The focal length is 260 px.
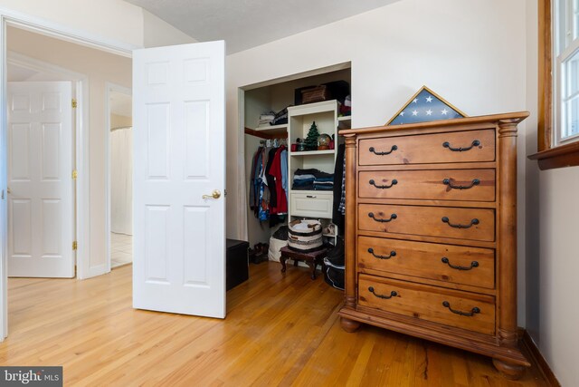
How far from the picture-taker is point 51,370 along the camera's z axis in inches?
53.2

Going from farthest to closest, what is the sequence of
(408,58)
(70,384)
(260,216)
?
(260,216), (408,58), (70,384)

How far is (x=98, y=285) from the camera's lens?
2.50m

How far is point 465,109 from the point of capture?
1847 mm

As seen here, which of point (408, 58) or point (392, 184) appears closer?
point (392, 184)

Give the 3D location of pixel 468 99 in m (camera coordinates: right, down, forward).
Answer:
(1.28, -0.68, 1.84)

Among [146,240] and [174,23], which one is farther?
[174,23]

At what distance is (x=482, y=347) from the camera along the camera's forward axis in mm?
1312

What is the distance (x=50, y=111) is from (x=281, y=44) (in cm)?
250

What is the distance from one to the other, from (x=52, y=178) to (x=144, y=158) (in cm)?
151

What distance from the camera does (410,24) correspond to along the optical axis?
6.63 ft

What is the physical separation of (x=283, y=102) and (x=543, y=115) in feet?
9.72

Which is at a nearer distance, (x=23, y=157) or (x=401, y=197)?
(x=401, y=197)

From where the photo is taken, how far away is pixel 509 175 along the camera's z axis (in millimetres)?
1267

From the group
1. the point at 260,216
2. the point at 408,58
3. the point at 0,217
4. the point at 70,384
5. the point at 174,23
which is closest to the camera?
the point at 70,384

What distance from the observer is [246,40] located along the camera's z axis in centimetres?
269

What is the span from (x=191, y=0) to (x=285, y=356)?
2.70 meters

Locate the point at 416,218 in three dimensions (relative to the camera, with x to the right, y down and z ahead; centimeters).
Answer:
(74, 15, 149)

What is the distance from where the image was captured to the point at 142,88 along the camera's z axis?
1.99m

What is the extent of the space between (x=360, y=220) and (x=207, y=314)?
4.27 ft

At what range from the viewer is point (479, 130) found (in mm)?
1344

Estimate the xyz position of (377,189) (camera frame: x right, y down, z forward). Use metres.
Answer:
(0.55, -0.02, 1.61)

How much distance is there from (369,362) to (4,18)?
2959 millimetres
